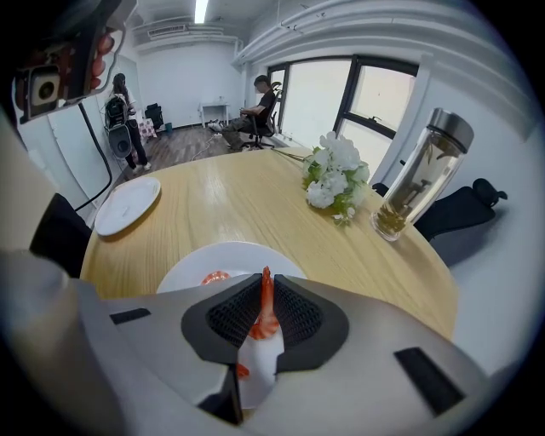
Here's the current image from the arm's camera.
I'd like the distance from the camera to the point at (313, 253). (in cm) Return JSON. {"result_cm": 14.7}
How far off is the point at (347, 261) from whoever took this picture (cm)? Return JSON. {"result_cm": 14.0}
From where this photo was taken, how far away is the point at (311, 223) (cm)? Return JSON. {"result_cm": 18.0}
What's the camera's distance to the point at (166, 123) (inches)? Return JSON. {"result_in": 109.4}
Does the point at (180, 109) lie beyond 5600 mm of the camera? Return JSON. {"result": false}
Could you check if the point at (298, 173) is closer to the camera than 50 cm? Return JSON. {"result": true}
